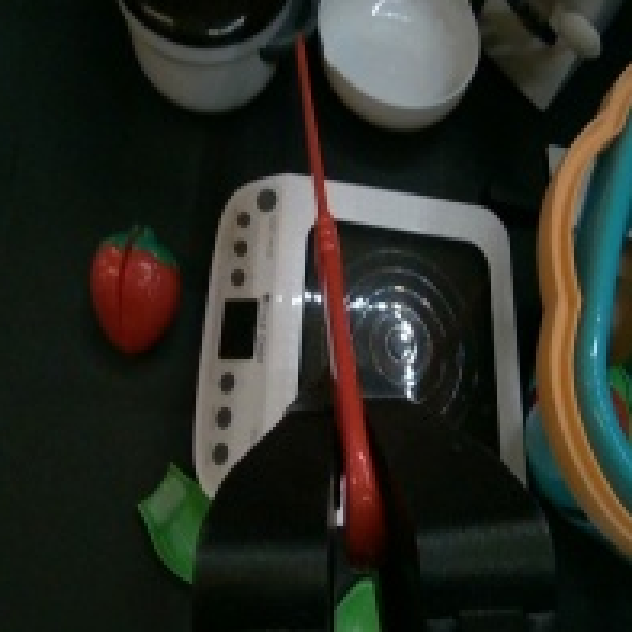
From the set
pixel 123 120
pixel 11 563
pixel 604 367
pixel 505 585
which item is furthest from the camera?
pixel 123 120

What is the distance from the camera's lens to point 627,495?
18.8cm

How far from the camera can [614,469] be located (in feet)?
0.622

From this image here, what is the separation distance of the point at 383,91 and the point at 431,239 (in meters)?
0.114

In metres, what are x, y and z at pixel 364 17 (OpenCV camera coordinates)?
(0.039, -0.180, 0.407)

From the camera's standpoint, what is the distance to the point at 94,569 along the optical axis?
0.841ft

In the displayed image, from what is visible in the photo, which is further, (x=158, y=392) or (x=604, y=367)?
(x=158, y=392)

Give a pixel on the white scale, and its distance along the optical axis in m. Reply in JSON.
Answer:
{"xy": [437, 335], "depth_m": 0.300}

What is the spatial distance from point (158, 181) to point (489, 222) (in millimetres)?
221

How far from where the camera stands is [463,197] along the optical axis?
14.58 inches

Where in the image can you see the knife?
(335, 271)

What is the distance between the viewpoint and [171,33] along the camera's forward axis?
0.308 meters

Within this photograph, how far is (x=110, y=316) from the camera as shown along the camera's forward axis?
0.888 ft

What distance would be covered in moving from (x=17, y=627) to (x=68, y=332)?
120mm

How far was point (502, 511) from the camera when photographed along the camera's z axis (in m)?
0.074

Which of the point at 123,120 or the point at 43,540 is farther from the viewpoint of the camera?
the point at 123,120

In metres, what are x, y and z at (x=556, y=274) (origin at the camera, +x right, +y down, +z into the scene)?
(0.102, -0.013, 0.214)

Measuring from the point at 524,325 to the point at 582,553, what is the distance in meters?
0.111

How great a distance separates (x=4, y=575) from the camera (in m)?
0.250
